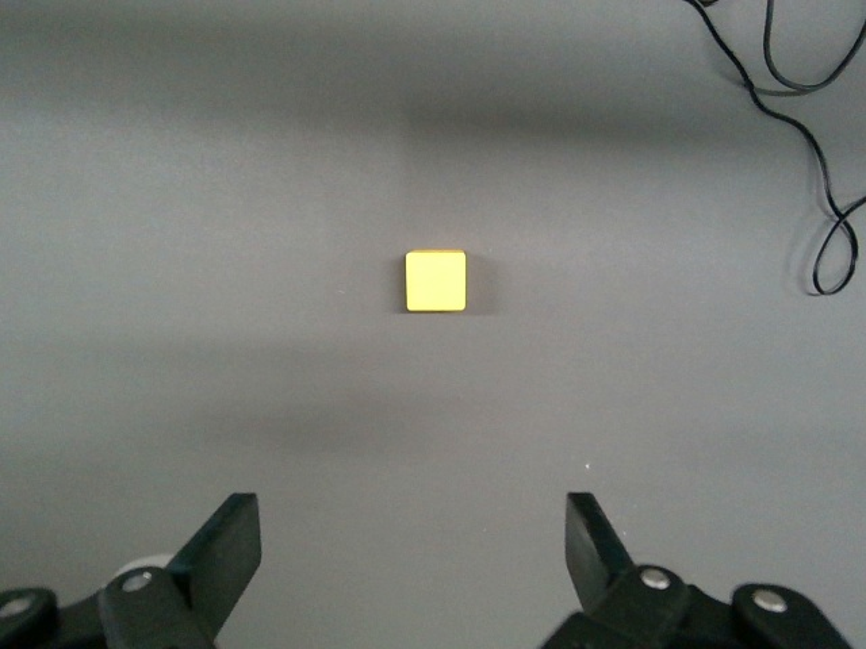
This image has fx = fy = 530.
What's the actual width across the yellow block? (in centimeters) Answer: about 5.0 cm
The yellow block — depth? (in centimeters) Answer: about 44.9 cm
